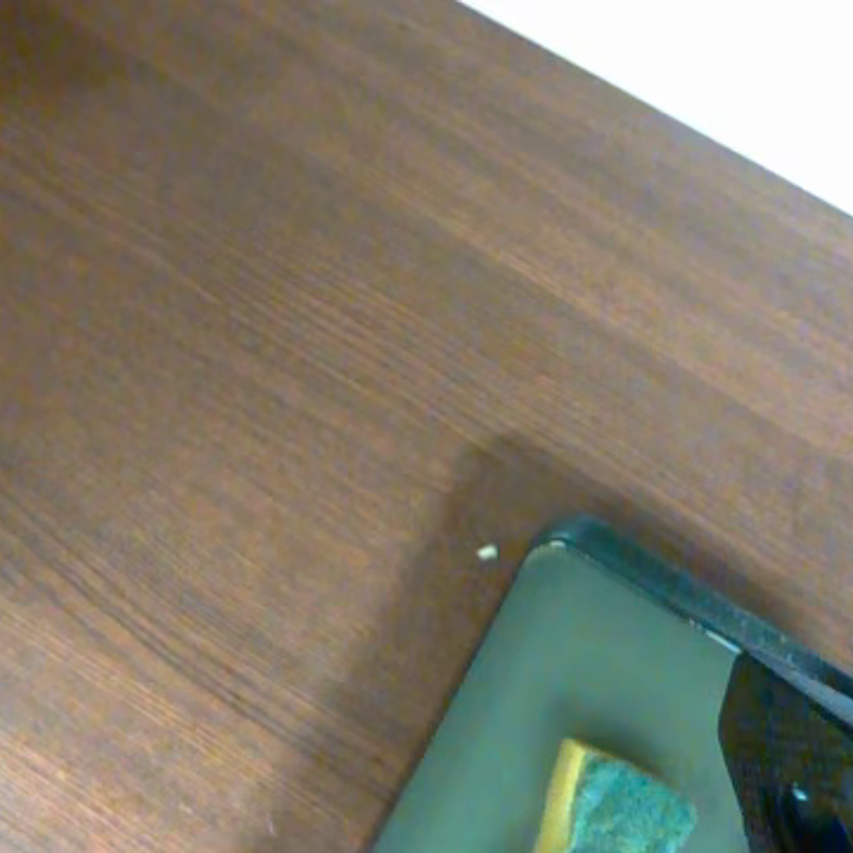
Along the approach vector, what's the offset from the TCP to the sponge located at 614,809?
A: 37 mm B: 148 mm C: 59 mm D: 94 mm
B
how far left-right is the sponge located at 614,809 relative to the hand
A: 112 mm to the left B: 112 mm to the right
B
Does the robot need to move its hand up or down, as its camera sees things, to point at the sponge located at 614,809?
A: up B: down
B
